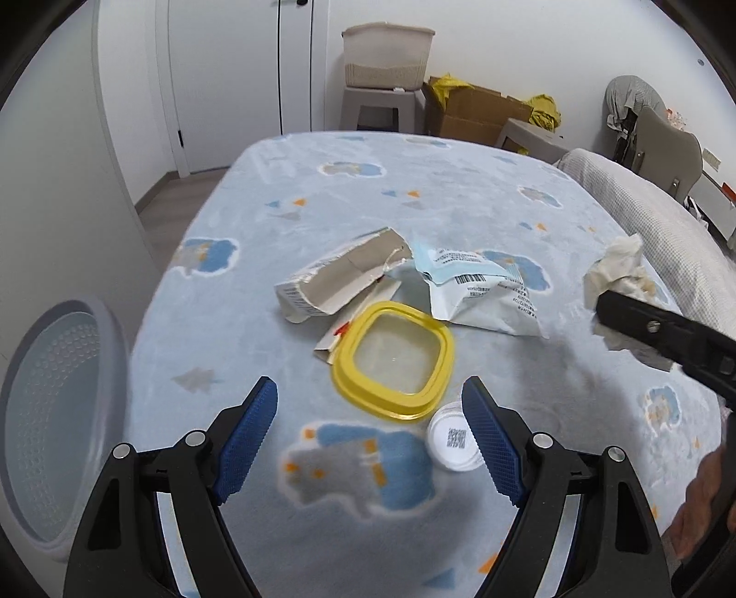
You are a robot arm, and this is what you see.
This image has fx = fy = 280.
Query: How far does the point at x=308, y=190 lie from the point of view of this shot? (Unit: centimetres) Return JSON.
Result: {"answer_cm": 30.0}
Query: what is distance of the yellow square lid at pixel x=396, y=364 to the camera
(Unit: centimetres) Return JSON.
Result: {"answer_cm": 17.5}
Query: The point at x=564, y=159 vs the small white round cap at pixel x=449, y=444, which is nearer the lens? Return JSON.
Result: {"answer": "small white round cap at pixel x=449, y=444"}
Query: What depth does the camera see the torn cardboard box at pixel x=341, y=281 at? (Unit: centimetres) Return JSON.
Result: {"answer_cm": 15.9}
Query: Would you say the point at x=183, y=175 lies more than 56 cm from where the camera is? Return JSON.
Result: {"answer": true}
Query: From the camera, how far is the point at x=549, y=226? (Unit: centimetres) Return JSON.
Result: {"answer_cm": 30.5}
